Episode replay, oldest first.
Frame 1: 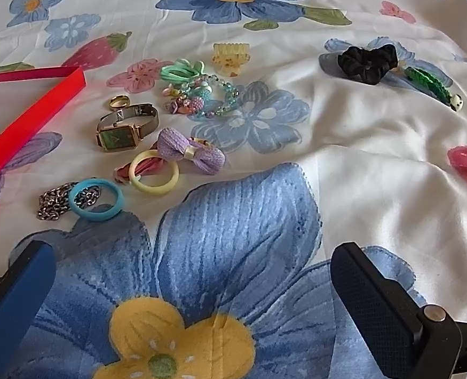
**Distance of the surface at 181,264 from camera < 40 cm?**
yes

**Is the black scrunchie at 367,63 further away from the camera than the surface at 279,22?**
no

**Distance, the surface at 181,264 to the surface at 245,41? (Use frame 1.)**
33.3 cm or so.

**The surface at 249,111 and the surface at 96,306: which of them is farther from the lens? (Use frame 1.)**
The surface at 249,111, I'd say.

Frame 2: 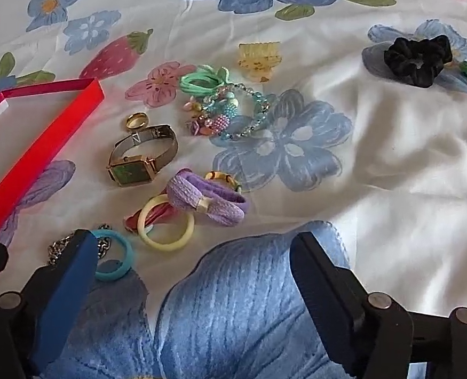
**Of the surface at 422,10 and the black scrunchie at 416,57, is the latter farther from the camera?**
no

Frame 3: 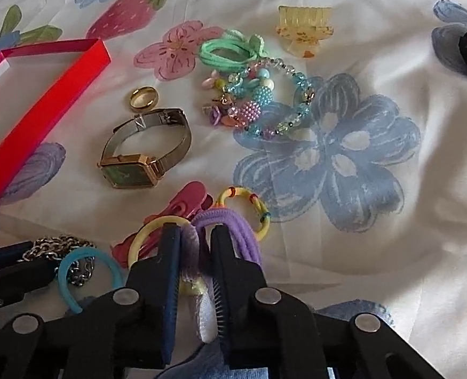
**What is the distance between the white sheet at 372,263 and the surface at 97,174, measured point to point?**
About 17.2 cm, straight-line.

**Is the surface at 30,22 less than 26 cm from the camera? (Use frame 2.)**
no

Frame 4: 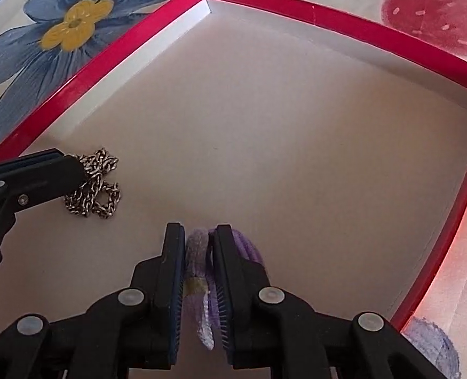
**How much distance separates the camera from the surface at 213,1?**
I'd say 21.6 cm.

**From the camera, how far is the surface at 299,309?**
8.1 cm from the camera.

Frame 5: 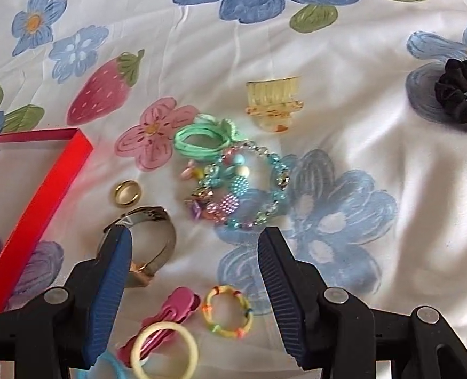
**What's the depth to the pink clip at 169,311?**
That's 17.5 cm.

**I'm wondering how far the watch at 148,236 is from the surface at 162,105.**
Straight line: 13.8 cm.

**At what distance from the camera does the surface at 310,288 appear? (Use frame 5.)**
About 9.0 cm from the camera.

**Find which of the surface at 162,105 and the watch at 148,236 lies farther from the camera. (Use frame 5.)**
The more distant is the surface at 162,105.

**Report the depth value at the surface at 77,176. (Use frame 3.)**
Around 20.4 cm.

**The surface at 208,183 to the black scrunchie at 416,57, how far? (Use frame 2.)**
About 22.9 cm apart.

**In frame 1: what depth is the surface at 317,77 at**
Looks like 33.4 cm.

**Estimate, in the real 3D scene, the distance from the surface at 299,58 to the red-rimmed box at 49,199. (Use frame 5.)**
Around 25.7 cm.

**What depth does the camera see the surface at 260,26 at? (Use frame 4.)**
Maybe 20.2 cm.

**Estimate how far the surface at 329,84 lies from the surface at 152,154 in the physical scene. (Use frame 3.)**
It comes to 12.5 cm.

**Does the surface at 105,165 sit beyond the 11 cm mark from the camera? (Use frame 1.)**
yes

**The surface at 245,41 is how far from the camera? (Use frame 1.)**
Estimated at 40.3 cm.

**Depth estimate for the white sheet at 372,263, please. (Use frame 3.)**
I'd estimate 14.0 cm.

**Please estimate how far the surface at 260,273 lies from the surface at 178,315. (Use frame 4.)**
Somewhere around 2.8 cm.

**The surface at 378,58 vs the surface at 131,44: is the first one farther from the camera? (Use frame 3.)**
no

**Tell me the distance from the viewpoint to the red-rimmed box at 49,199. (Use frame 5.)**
Depth: 25.9 cm.

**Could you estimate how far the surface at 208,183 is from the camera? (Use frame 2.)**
Close to 20.6 cm.

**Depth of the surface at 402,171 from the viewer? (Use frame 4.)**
13.6 cm, roughly.

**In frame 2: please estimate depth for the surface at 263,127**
The surface at 263,127 sits about 26.1 cm away.

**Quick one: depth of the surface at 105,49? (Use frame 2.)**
43.6 cm.

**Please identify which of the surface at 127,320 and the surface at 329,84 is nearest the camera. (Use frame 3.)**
The closer one is the surface at 127,320.

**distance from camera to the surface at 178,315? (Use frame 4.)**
Around 8.2 cm.

